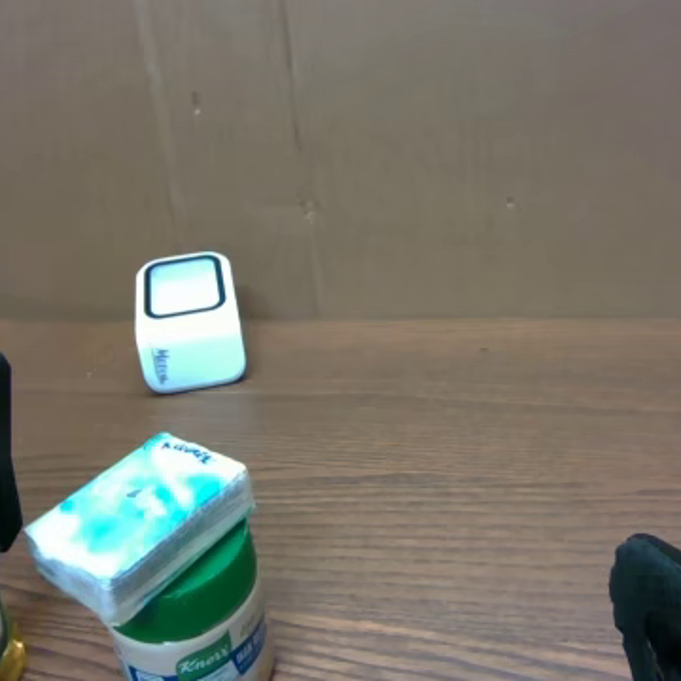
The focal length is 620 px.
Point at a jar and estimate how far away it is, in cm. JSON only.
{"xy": [193, 640], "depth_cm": 23.4}
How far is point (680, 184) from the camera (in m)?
0.52
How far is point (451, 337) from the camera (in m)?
0.58
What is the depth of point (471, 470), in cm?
40.1
